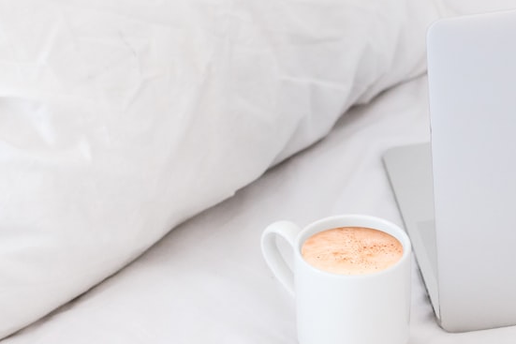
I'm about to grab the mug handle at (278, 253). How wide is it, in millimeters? 22 millimeters
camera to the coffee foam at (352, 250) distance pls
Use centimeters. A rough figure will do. 99 centimeters
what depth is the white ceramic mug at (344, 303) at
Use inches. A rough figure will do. 38 inches
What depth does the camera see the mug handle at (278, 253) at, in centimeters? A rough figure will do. 105 centimeters
